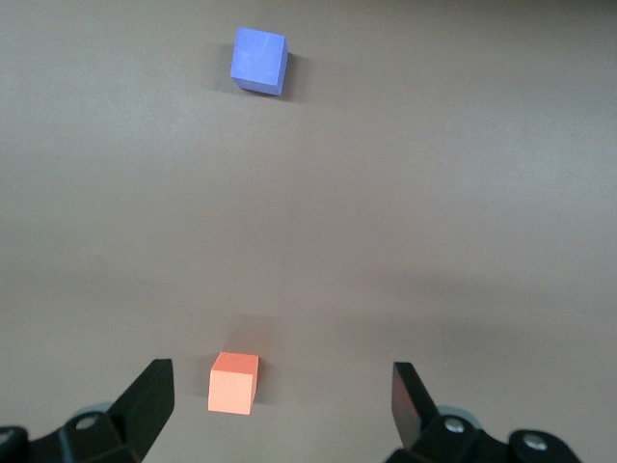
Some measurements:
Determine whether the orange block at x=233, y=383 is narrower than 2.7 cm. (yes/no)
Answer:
No
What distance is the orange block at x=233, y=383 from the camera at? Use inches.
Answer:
Depth: 20.7 in.
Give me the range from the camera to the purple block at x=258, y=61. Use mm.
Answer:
That's 458 mm.
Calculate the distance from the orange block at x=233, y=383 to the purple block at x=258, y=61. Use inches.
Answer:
Straight line: 17.0 in.
